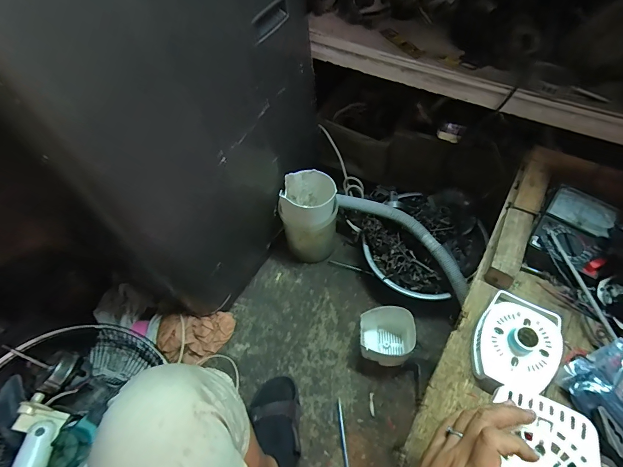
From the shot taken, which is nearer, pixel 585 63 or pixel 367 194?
pixel 585 63

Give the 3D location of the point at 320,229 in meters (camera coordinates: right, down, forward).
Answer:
(0.021, -0.009, 0.822)

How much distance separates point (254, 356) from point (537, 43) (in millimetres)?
842

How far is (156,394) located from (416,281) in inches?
24.33

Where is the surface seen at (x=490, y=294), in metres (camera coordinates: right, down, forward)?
(0.271, 0.092, 0.525)

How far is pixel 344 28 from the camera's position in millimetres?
764

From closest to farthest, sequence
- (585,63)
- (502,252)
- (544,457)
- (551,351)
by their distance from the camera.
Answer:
(544,457) → (551,351) → (502,252) → (585,63)

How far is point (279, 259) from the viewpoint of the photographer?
964 mm

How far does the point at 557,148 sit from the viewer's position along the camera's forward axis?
0.787 metres

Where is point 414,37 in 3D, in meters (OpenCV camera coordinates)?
(0.210, -0.399, 0.720)

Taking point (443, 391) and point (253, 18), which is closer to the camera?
point (443, 391)

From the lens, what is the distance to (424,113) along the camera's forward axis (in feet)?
2.836

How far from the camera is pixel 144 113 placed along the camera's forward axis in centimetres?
54.1

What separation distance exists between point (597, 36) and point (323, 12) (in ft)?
1.690

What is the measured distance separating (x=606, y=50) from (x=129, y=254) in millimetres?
1104

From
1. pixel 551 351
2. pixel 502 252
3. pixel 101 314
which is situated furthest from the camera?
pixel 101 314

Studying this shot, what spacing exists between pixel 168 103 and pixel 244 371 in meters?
0.577

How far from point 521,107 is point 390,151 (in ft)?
1.053

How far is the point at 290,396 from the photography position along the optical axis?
2.495 feet

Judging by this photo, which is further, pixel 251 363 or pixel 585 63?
pixel 251 363

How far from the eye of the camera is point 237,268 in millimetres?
881

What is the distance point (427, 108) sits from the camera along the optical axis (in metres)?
0.866

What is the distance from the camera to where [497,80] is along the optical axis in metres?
0.655
